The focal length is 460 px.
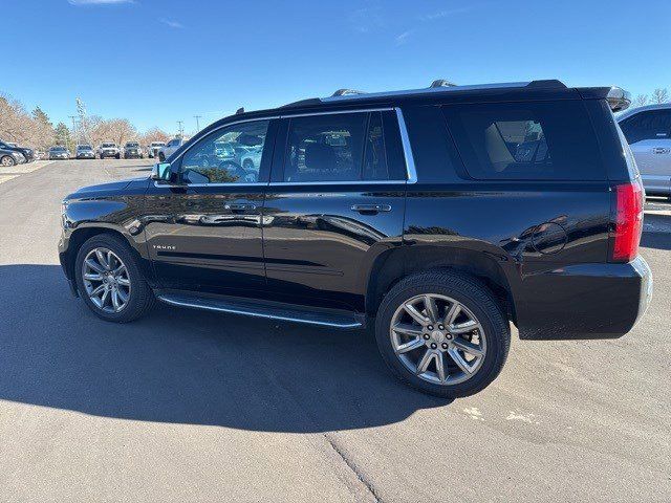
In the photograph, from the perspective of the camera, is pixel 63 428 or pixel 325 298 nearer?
pixel 63 428

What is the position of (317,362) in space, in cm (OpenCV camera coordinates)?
(-14, 87, 361)

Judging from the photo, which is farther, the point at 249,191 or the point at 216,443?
the point at 249,191

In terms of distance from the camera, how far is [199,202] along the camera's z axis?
12.7 ft

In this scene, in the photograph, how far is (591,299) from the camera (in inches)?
108

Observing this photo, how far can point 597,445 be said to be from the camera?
2615 millimetres

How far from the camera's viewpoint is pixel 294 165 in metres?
3.59

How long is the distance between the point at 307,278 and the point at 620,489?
2283 millimetres

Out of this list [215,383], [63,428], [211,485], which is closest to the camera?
[211,485]

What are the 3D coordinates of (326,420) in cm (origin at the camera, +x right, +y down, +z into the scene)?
(-6, 107, 288)

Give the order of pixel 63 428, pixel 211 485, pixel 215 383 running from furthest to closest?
pixel 215 383 → pixel 63 428 → pixel 211 485

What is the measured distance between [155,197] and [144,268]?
69cm

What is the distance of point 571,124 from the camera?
109 inches

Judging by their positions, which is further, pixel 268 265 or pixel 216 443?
pixel 268 265

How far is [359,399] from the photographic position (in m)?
3.11

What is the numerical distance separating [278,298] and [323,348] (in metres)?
0.58

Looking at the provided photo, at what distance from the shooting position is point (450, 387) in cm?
309

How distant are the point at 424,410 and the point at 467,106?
203 centimetres

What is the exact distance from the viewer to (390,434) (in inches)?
108

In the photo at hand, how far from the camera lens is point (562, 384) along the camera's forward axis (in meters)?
3.27

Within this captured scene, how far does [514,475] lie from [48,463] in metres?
2.51

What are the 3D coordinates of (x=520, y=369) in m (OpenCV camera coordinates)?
(1.41, 0.90, 3.48)

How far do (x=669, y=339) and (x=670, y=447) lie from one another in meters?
1.71
